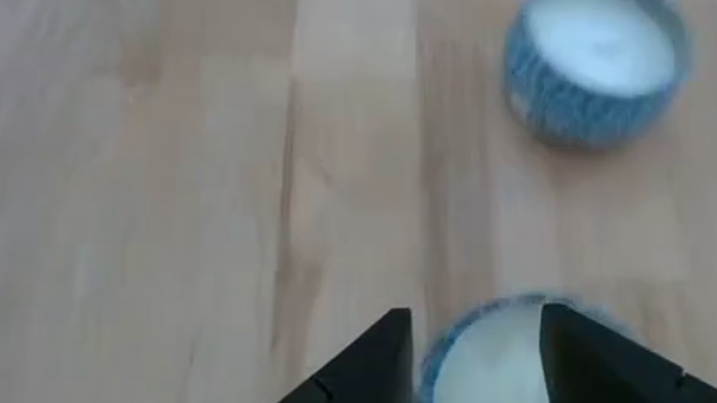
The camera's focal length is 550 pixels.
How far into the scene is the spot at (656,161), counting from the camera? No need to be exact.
20 cm from the camera.
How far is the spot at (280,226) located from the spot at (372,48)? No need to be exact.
I'd say 8 cm.
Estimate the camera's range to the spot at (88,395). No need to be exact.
It's roughly 16 cm from the lens.
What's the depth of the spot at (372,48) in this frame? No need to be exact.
22 cm or so.
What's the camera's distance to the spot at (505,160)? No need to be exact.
Close to 20 cm.
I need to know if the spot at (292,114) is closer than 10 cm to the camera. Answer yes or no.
no
